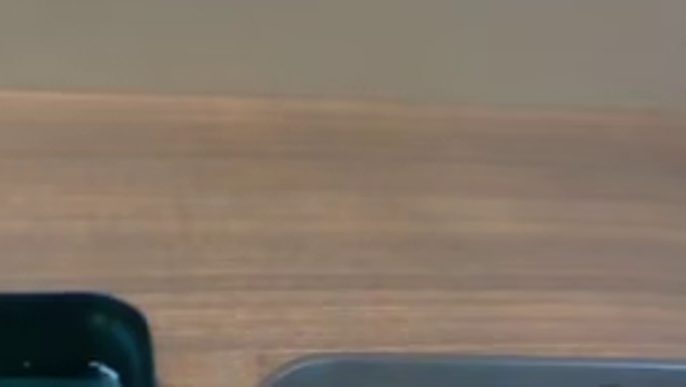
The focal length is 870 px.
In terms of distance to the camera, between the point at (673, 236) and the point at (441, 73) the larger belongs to the point at (441, 73).
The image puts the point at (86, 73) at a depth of 59cm.
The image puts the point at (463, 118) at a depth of 66cm.
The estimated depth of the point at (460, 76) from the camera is 66cm.
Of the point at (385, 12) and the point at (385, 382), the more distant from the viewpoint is the point at (385, 12).
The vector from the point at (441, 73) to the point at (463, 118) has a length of 4cm.
